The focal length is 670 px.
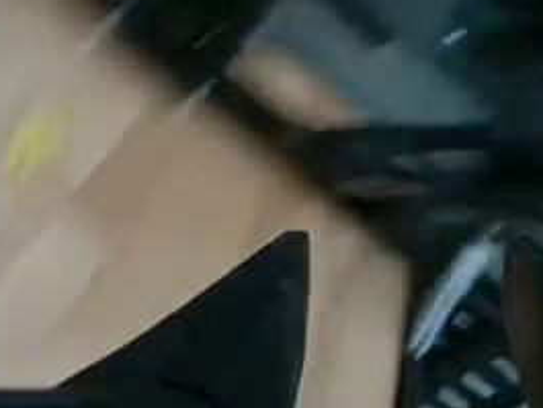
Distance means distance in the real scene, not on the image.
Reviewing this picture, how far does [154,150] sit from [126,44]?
12.6cm

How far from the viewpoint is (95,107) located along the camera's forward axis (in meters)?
0.575

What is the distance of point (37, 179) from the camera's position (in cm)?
50.2

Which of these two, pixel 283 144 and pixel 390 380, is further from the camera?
pixel 283 144

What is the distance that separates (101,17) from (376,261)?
0.370 metres

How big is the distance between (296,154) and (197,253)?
0.637ft

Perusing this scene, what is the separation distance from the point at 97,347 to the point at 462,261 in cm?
38.6

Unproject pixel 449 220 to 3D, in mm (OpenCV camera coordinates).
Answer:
(191, 17, 695)

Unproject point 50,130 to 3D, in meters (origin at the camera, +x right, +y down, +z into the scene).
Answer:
(-0.170, -0.059, 0.532)

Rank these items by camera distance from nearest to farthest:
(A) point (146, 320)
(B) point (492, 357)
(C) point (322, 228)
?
(A) point (146, 320)
(C) point (322, 228)
(B) point (492, 357)

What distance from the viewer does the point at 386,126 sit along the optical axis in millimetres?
643

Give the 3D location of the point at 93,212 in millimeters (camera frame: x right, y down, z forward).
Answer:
(-132, 5, 516)

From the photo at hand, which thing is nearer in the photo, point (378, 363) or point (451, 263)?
point (378, 363)

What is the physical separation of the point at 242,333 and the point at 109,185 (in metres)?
0.485

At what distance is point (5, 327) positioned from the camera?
0.429 m

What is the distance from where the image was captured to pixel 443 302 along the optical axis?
26.92 inches

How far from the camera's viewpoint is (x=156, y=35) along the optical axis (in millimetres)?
663

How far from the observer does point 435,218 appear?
2.311ft

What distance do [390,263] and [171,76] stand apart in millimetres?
302

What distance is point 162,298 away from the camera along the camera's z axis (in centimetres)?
51.2

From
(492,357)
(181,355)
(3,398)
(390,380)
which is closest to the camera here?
(3,398)

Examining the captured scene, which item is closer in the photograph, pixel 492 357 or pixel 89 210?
pixel 89 210

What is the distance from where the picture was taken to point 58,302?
18.10 inches
